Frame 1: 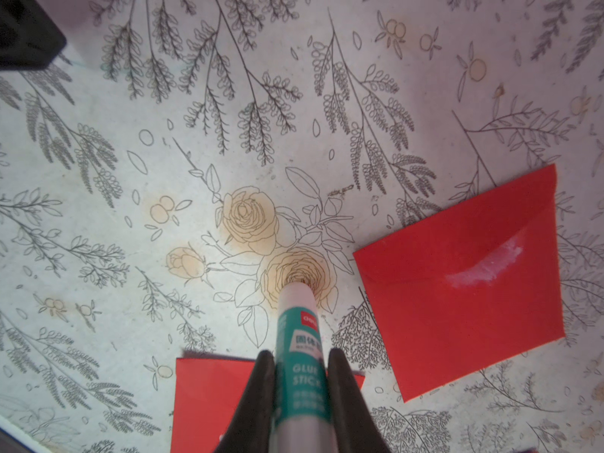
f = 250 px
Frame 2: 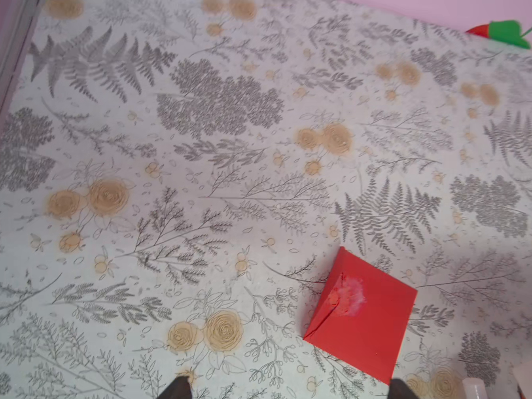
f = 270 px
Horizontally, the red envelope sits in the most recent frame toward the right.
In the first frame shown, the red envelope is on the right.
